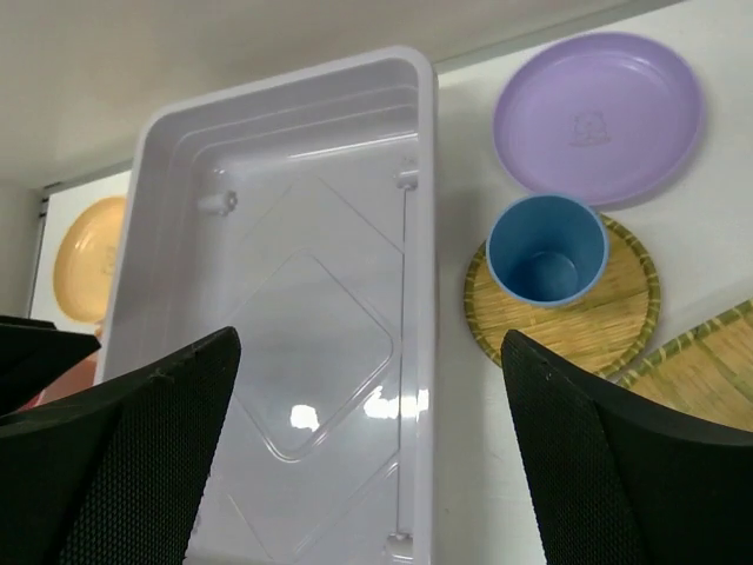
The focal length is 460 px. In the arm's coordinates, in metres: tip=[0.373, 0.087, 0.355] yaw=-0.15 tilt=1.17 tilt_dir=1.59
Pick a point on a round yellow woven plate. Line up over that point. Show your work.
Round yellow woven plate: at (600, 332)
Where the gripper would land: (512, 385)
Error right in the picture ≈ 0.084 m
Error up in the picture ≈ 0.046 m
Picture right, in the arm's axes = (cos(yaw), sin(yaw)) = (cos(-0.15), sin(-0.15)) = (0.989, -0.149)
Picture up, in the arm's axes = (-sin(yaw), cos(yaw)) = (0.149, 0.989)
Move = error right · picture right + error up · picture up = 0.084 · (0.989, -0.149) + 0.046 · (0.149, 0.989) = (0.090, 0.033) m
Goal = tip + move = (0.373, 0.087) + (0.090, 0.033) = (0.463, 0.120) m
Distance to move = √(0.090² + 0.033²) = 0.096 m
Lined up before the move (within 0.02 m)? 0.096 ≥ 0.02, so no
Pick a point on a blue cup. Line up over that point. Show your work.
Blue cup: at (547, 244)
Where the gripper would land: (512, 385)
Error right in the picture ≈ 0.046 m
Error up in the picture ≈ 0.130 m
Picture right, in the arm's axes = (cos(yaw), sin(yaw)) = (cos(-0.15), sin(-0.15)) = (0.989, -0.149)
Picture up, in the arm's axes = (-sin(yaw), cos(yaw)) = (0.149, 0.989)
Move = error right · picture right + error up · picture up = 0.046 · (0.989, -0.149) + 0.130 · (0.149, 0.989) = (0.065, 0.122) m
Goal = tip + move = (0.373, 0.087) + (0.065, 0.122) = (0.438, 0.209) m
Distance to move = √(0.065² + 0.122²) = 0.138 m
Lined up before the move (within 0.02 m)? 0.138 ≥ 0.02, so no
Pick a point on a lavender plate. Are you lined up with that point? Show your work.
Lavender plate: at (600, 117)
Where the gripper would land: (512, 385)
Error right in the picture ≈ 0.110 m
Error up in the picture ≈ 0.274 m
Picture right, in the arm's axes = (cos(yaw), sin(yaw)) = (cos(-0.15), sin(-0.15)) = (0.989, -0.149)
Picture up, in the arm's axes = (-sin(yaw), cos(yaw)) = (0.149, 0.989)
Move = error right · picture right + error up · picture up = 0.110 · (0.989, -0.149) + 0.274 · (0.149, 0.989) = (0.150, 0.255) m
Goal = tip + move = (0.373, 0.087) + (0.150, 0.255) = (0.523, 0.342) m
Distance to move = √(0.150² + 0.255²) = 0.296 m
Lined up (within 0.02 m)? 0.296 ≥ 0.02, so no
